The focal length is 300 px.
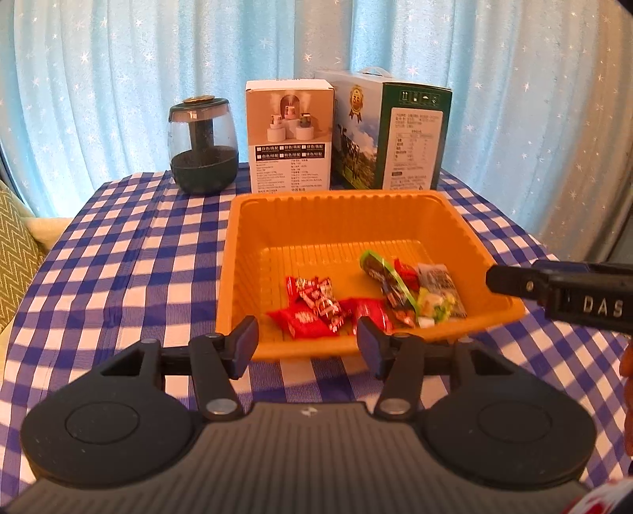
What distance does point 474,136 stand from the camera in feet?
2.259

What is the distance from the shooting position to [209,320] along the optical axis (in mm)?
283

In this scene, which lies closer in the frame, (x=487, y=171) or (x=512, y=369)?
(x=512, y=369)

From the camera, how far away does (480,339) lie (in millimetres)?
267

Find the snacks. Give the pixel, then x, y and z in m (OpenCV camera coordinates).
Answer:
(372,303), at (0.059, 0.049, 0.268)

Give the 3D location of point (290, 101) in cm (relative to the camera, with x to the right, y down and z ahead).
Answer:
(-2.6, -22.0, 39.8)

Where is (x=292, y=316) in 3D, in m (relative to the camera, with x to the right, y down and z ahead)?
(-0.014, 0.058, 0.259)

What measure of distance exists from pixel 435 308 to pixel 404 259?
106 mm

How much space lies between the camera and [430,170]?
431 millimetres

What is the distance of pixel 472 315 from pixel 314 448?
0.294 meters

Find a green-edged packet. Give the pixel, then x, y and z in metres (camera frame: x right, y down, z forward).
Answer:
(386, 284), at (0.079, 0.035, 0.293)

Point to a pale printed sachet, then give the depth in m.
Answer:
(439, 289), 0.290 m

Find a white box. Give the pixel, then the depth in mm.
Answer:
(288, 135), 430 mm

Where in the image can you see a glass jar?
[203,146]

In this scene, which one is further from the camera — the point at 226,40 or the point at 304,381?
the point at 226,40

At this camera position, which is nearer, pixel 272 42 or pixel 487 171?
pixel 272 42

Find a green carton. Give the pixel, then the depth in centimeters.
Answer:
(396, 135), 37.8 centimeters

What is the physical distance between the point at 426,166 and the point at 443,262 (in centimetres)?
16.9

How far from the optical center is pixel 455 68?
606 millimetres

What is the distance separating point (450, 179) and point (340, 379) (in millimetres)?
510

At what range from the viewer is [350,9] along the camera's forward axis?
47.2 cm

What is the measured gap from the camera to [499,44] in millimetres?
507

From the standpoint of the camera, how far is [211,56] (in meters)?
0.574
